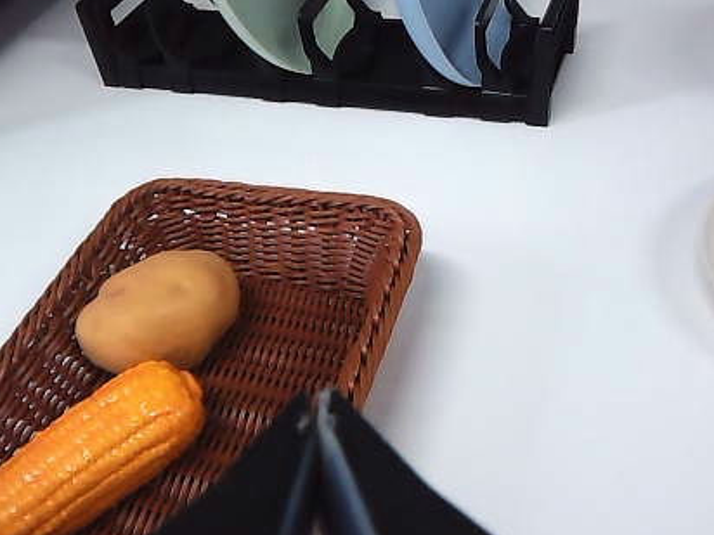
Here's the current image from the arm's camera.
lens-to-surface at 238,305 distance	43.9 cm
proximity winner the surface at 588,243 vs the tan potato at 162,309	the tan potato at 162,309
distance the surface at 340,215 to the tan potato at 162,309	11.9 cm
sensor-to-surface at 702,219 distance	50.4 cm
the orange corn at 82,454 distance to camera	35.4 cm
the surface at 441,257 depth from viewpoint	50.6 cm
